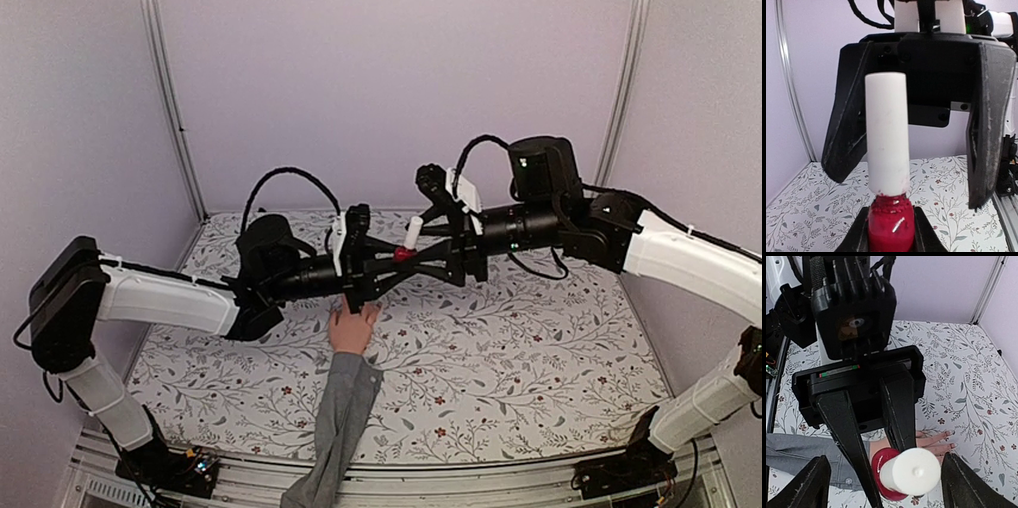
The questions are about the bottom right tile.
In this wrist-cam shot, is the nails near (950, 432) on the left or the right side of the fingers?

right

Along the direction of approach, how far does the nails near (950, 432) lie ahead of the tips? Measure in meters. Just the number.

0.250

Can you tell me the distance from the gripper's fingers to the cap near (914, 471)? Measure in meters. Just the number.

0.040

